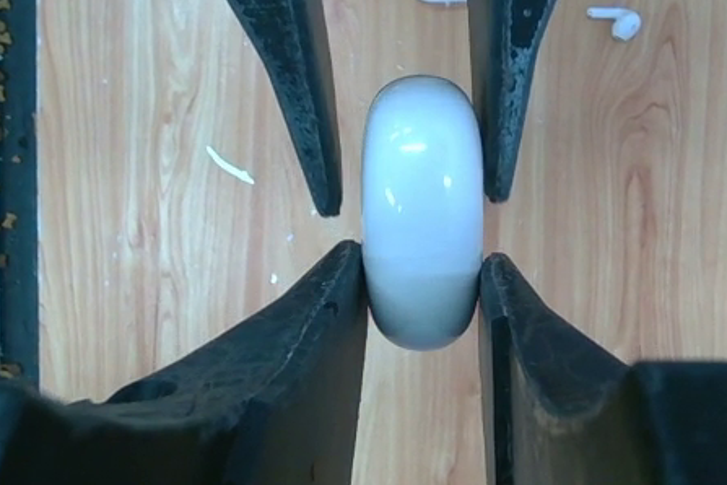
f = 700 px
The case located at [420, 200] closer than 1.2 centimeters to the fingertips?
no

